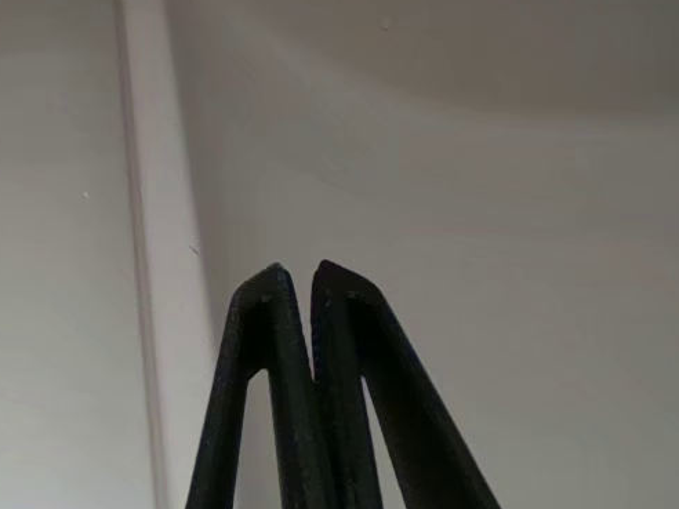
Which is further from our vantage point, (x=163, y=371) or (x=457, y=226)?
(x=457, y=226)

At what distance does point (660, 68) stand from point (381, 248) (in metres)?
0.189

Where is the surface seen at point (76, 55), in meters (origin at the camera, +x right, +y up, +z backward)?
(-0.124, 0.093, -0.416)

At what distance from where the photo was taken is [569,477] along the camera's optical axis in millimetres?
351

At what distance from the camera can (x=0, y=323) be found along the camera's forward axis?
31.5 centimetres

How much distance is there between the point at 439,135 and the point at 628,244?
0.343 ft

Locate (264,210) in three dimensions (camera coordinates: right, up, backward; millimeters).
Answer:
(-32, 18, -369)

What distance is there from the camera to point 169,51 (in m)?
0.319

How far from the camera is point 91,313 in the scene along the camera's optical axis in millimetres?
320

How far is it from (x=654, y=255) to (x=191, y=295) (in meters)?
0.271

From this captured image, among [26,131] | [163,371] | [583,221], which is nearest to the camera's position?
[163,371]

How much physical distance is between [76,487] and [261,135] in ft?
0.596

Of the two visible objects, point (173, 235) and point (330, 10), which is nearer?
point (173, 235)

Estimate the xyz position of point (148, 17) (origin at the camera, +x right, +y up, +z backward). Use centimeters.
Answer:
(-7.2, 8.7, -33.3)

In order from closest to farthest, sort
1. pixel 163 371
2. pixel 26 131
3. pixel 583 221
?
pixel 163 371 → pixel 26 131 → pixel 583 221

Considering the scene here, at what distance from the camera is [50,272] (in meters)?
0.332

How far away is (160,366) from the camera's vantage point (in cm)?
22.7

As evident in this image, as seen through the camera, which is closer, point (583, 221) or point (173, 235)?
point (173, 235)

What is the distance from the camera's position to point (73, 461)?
0.923 feet

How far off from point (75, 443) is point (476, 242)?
8.57 inches

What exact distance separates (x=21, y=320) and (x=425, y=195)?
20.4 cm

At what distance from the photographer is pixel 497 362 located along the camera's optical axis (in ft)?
1.256

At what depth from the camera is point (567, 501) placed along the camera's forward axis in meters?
0.344
